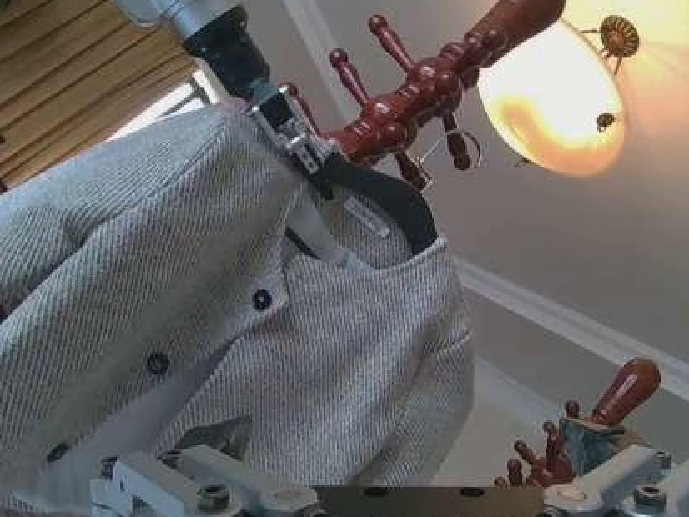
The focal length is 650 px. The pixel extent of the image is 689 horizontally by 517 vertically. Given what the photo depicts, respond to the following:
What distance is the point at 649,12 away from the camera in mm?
1938

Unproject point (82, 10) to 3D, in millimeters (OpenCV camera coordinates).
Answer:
(-1768, -1676, 4543)

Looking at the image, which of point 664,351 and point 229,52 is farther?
point 664,351

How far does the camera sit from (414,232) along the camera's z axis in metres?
0.703

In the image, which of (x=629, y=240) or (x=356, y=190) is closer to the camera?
(x=356, y=190)

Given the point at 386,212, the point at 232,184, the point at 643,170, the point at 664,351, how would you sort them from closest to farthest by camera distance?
the point at 232,184 → the point at 386,212 → the point at 643,170 → the point at 664,351

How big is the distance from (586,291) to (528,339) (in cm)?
71.5

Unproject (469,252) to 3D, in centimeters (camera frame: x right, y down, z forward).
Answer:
(78.8, -3.4, 407.8)

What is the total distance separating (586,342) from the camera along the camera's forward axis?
3355 millimetres

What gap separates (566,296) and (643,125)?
1.399 m

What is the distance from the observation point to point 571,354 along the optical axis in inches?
139.14

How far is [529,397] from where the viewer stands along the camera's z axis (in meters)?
4.538

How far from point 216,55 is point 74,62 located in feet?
14.881

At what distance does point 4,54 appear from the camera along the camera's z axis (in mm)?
4406

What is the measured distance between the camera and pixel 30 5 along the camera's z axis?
4.393 metres

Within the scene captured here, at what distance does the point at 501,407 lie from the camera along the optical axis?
4.596m

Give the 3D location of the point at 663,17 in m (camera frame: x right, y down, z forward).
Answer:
(0.949, -0.718, 1.913)

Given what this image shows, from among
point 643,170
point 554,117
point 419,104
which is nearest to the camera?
point 419,104

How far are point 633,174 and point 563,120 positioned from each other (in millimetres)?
712

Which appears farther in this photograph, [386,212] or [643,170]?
[643,170]

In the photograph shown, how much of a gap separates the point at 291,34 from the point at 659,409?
2.841 m

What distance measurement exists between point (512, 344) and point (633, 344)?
101.3 centimetres

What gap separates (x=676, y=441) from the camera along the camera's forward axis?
319.4cm
